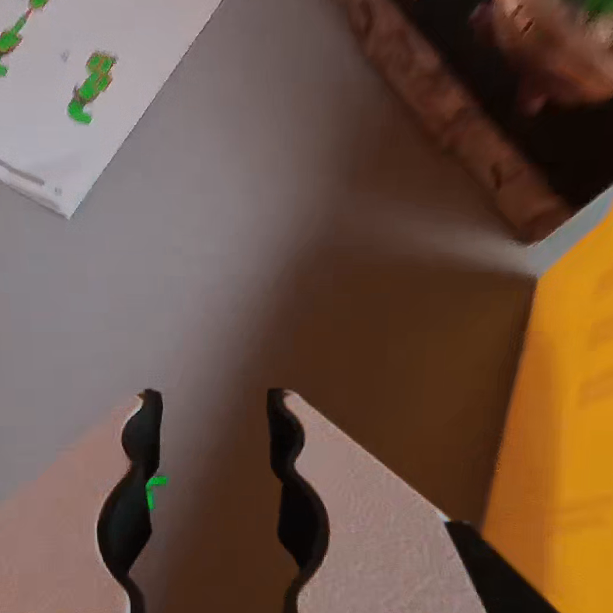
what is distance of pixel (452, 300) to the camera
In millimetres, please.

Maybe 299 mm.

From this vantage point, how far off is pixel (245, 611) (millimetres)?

207 mm.

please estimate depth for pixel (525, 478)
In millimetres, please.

Approximately 236 mm.

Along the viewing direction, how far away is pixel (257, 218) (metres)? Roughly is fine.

I'd estimate 0.28 m.

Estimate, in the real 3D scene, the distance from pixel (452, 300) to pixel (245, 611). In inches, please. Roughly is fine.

Close to 7 in.

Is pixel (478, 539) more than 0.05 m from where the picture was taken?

yes

